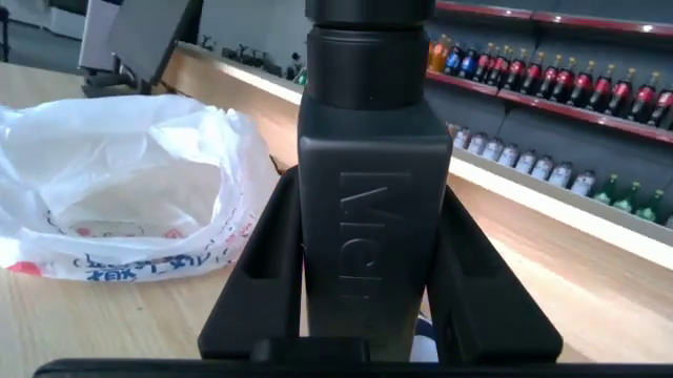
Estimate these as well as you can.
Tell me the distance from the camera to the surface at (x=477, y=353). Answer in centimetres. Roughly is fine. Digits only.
6
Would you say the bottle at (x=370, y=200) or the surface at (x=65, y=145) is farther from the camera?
surface at (x=65, y=145)
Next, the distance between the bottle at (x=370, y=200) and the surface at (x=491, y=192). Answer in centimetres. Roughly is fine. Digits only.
46
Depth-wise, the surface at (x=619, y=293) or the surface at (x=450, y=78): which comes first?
surface at (x=619, y=293)
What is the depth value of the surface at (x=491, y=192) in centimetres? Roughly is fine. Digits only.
49
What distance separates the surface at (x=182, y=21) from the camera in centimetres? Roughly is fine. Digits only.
67
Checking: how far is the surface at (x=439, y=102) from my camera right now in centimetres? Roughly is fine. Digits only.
222
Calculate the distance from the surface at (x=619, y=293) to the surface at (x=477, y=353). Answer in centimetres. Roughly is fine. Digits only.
46
